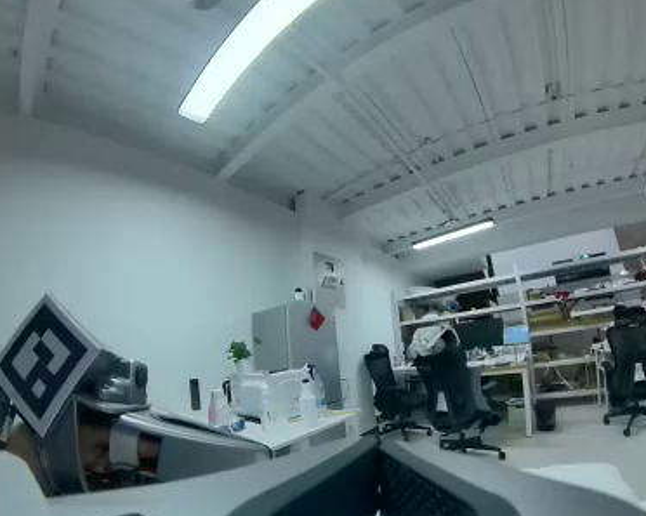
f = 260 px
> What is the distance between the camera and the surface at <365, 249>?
380.9 centimeters
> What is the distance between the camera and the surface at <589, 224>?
252.6 centimeters
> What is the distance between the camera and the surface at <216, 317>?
199.7 centimeters
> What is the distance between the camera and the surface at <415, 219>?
362.6 centimeters
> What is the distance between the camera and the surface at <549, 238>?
292.2 centimeters
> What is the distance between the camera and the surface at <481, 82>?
155.6 centimeters
